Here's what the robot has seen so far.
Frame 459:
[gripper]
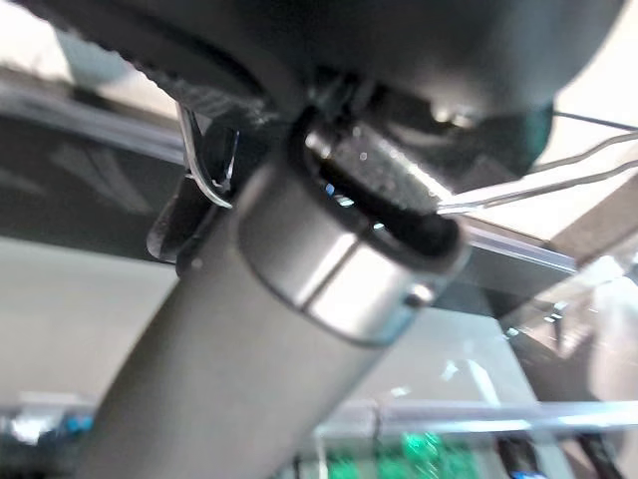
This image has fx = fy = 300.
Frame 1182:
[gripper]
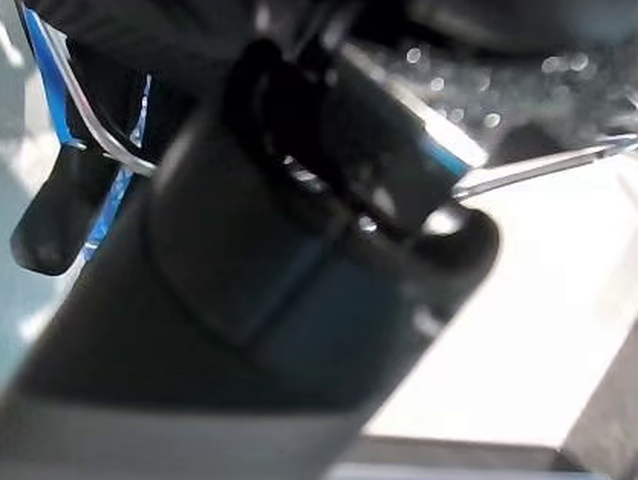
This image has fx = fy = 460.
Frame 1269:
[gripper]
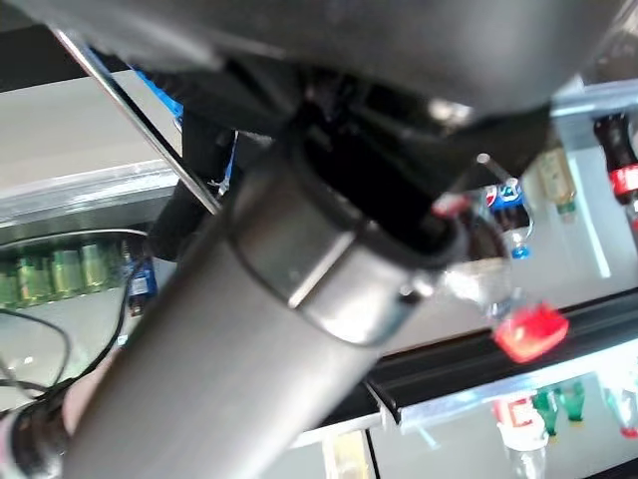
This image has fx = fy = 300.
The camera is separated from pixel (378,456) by 68 cm.
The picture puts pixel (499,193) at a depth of 50 cm.
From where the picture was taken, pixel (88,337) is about 66 cm away.
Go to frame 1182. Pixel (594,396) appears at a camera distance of 87 cm.
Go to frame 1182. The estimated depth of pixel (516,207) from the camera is 67 cm.
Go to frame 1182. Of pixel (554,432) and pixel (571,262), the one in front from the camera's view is pixel (571,262).
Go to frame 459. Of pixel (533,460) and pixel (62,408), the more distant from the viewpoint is pixel (533,460).
